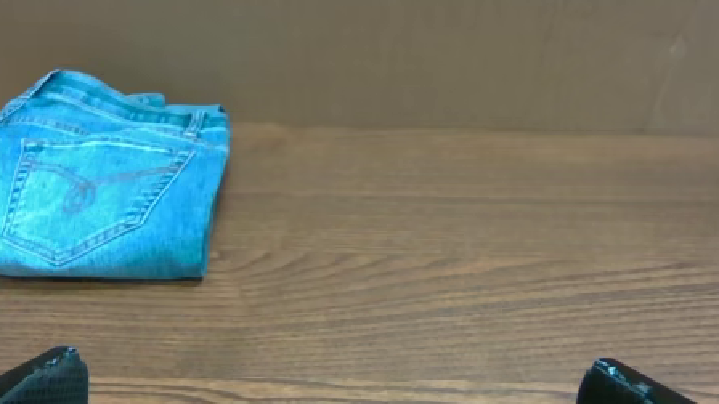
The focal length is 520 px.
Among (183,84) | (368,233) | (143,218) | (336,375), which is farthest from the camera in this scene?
(183,84)

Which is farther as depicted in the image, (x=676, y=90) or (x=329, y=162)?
(x=676, y=90)

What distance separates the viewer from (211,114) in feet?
1.779

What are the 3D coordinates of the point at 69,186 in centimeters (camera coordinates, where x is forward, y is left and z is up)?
(39.1, 22.4, 1.2)

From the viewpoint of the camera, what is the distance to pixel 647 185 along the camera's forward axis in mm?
526

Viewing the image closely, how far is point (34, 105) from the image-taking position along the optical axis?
0.486 m

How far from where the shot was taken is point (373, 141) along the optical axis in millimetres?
584

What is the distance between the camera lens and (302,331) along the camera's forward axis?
1.098 ft

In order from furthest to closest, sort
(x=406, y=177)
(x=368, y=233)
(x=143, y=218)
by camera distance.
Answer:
1. (x=406, y=177)
2. (x=368, y=233)
3. (x=143, y=218)

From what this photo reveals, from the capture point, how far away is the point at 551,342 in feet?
1.105

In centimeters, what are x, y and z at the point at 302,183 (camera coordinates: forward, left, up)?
(49.8, 5.5, 1.8)

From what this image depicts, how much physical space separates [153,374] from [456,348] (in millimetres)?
183

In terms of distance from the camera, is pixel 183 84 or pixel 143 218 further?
pixel 183 84

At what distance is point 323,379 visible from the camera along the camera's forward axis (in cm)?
30.3

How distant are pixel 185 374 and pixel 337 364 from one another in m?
0.089

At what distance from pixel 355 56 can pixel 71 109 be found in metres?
0.297

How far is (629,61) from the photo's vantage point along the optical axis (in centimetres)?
59.5

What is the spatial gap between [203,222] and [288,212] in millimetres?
101

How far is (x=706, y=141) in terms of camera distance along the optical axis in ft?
2.059

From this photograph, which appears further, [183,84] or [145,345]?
[183,84]

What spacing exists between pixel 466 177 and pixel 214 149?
24.6 centimetres

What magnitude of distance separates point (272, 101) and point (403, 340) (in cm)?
36.4

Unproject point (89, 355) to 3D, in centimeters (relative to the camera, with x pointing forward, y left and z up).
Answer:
(30.7, 16.3, -9.2)
